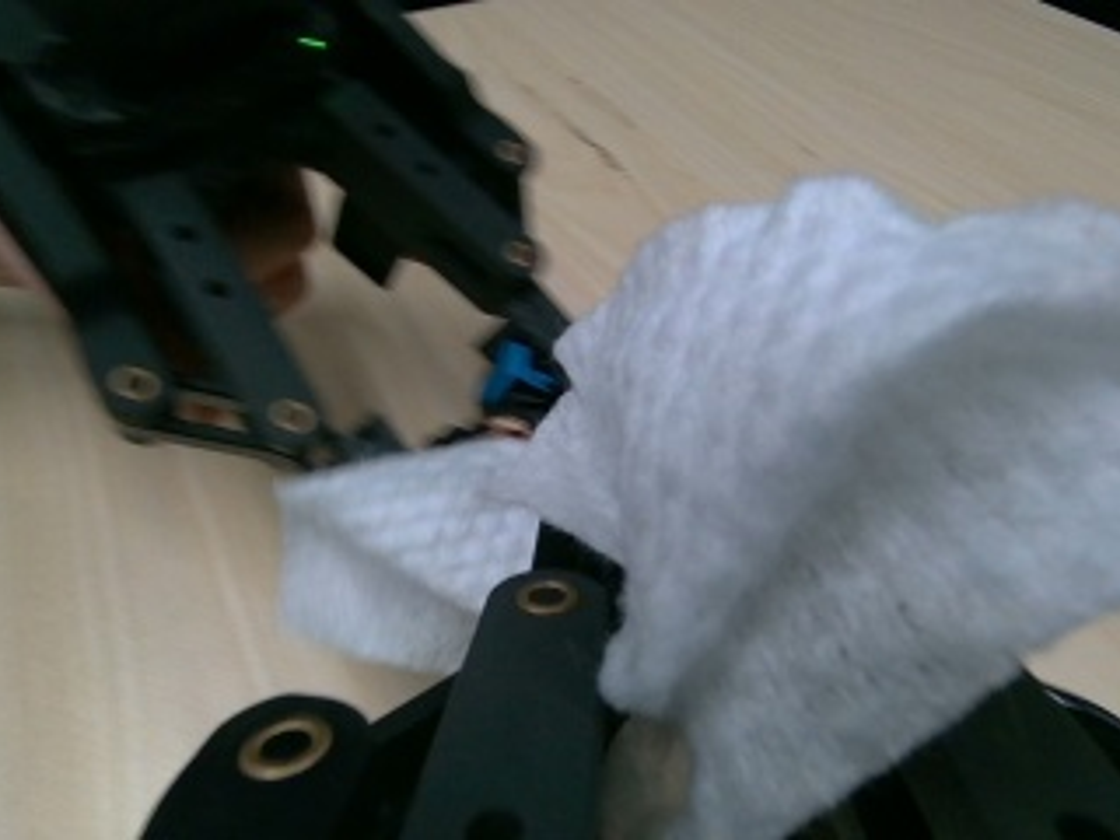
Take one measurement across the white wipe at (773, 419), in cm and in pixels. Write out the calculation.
Physical size ≈ 5.2 cm
Opposite edges: (693, 219), (907, 748)
Size in pixels = √((907 − 693)² + (748 − 219)²) = 571 px
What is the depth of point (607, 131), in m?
0.339
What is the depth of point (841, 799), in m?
0.063
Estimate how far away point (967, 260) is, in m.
0.060
